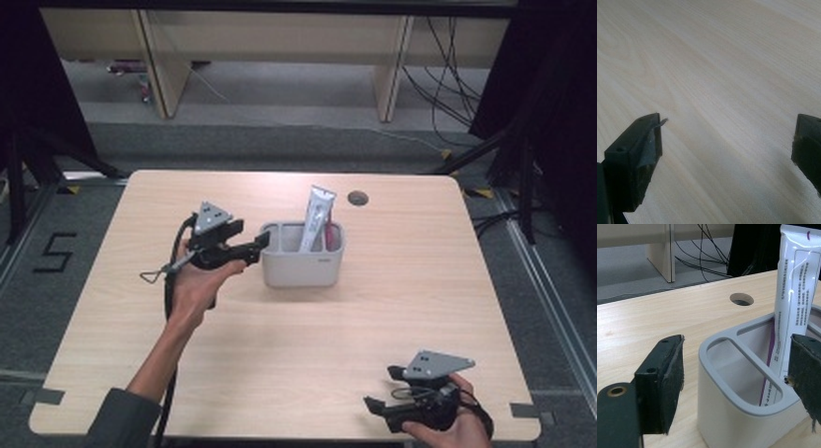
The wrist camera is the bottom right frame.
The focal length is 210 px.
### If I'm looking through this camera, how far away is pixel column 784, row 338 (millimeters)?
around 186 mm

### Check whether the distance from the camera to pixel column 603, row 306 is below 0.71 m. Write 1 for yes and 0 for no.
1

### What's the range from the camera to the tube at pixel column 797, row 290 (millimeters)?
around 177 mm

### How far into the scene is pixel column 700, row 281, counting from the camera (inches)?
around 69.1 in

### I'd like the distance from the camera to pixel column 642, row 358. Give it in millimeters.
around 298 mm

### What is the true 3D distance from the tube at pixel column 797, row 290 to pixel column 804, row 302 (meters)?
around 0.012 m

